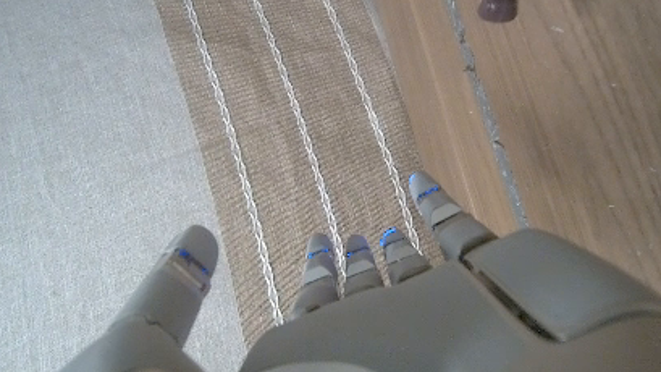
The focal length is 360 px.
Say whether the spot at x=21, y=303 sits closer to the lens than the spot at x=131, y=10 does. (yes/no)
yes
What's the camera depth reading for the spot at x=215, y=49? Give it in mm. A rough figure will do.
598
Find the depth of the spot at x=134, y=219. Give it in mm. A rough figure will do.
547
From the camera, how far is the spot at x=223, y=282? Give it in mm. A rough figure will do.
511
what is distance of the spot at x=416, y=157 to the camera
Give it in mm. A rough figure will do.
526
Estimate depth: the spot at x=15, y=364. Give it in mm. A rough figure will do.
517
